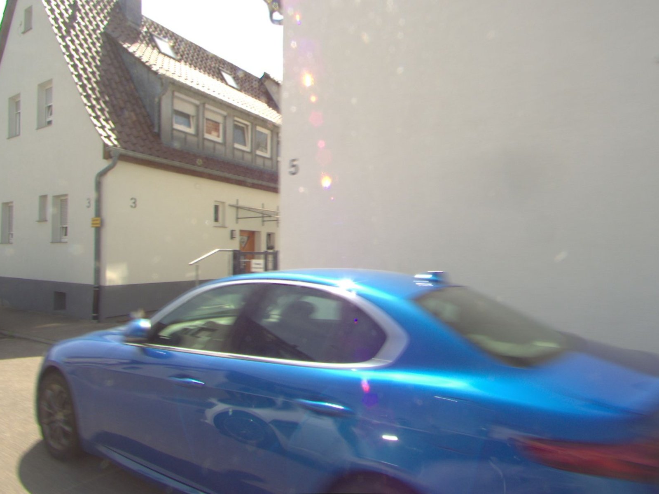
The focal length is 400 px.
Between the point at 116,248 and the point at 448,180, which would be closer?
the point at 448,180

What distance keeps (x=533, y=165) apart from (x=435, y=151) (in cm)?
121

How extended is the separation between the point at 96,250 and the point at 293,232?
5.35 meters

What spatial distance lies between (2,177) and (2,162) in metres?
0.44

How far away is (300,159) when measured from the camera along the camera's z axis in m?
6.48

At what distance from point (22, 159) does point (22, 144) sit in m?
0.40

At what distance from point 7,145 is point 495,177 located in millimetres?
13995

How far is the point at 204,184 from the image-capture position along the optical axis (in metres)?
11.5

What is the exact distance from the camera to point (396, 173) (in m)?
5.55

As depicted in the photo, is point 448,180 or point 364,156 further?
point 364,156

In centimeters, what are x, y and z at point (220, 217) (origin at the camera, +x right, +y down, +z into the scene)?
(-324, -84, 1223)

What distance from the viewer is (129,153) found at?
9274 mm

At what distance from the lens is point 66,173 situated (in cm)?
1037

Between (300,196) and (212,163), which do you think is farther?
(212,163)

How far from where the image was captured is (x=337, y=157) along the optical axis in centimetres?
612

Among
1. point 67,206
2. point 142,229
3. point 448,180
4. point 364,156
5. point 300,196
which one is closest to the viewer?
point 448,180

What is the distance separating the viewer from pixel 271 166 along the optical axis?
47.2 ft

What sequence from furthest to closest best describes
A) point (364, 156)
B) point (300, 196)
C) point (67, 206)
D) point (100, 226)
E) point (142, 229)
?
point (67, 206), point (142, 229), point (100, 226), point (300, 196), point (364, 156)

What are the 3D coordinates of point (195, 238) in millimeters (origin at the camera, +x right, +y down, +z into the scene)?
(-3671, -216, 11252)

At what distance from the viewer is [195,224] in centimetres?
1127

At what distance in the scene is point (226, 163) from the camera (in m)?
12.3

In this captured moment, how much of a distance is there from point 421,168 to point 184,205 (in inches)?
298

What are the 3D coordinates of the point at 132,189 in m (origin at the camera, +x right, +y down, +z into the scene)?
(-4.65, -1.29, 9.75)
